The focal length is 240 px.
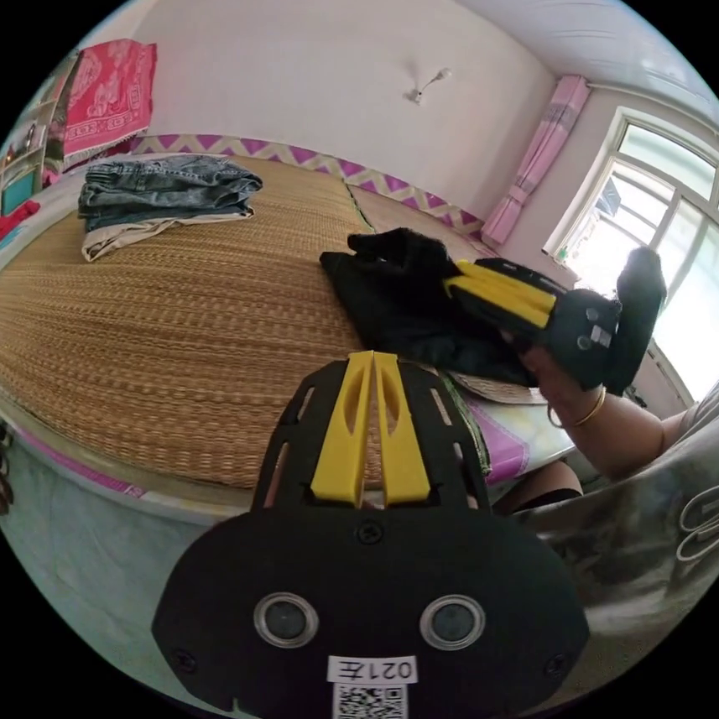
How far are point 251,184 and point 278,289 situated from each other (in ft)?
1.197

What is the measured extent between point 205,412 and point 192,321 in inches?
5.83

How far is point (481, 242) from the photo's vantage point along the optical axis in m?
2.308

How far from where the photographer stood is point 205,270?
1.226 ft

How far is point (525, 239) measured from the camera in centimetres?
188.6

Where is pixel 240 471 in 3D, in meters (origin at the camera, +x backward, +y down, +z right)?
(-0.201, 0.109, -0.117)

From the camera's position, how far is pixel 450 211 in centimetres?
226.5

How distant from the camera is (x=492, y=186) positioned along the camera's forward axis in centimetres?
201.2

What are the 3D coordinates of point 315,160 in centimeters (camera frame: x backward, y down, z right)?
(-178.0, -190.1, -46.1)

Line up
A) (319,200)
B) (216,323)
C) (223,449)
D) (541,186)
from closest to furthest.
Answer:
(223,449) < (216,323) < (319,200) < (541,186)

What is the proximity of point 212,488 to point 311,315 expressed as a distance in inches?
11.48

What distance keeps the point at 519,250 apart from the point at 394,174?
1.536 meters

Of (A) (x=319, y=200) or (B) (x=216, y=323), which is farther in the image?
(A) (x=319, y=200)

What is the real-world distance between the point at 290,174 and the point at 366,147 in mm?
1040

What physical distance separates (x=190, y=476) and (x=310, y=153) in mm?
2596

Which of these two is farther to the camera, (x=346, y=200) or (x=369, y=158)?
(x=369, y=158)

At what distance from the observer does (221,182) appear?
1.434 feet

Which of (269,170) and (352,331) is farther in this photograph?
(269,170)

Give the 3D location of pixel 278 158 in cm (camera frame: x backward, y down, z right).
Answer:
(-171.0, -190.2, -81.8)

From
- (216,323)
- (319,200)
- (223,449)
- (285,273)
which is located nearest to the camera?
(223,449)

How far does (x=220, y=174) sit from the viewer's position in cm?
43.5

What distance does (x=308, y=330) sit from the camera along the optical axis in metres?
0.362

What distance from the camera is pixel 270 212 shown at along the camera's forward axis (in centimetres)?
65.6
